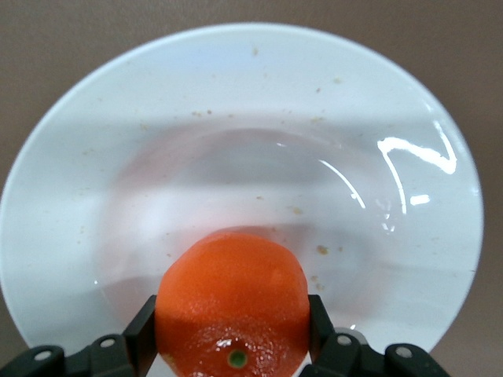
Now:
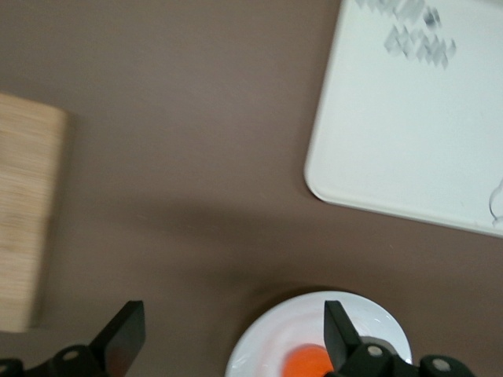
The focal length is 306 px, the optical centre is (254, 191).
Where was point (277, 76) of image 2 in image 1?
out of view
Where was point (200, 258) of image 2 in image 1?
out of view
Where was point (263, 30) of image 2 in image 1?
out of view
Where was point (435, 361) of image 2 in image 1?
on the gripper
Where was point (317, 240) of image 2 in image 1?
out of view
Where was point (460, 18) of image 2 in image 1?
out of view
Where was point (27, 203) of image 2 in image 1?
out of view
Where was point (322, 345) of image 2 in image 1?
[256, 213]
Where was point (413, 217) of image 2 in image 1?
out of view
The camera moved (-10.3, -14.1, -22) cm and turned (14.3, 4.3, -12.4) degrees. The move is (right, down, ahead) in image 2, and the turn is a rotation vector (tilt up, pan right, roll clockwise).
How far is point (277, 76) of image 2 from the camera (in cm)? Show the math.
In image 1: out of view, so can't triangulate
Depth ≈ 33.2 cm
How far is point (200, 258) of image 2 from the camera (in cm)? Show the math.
In image 1: out of view, so can't triangulate
Depth ≈ 34.8 cm
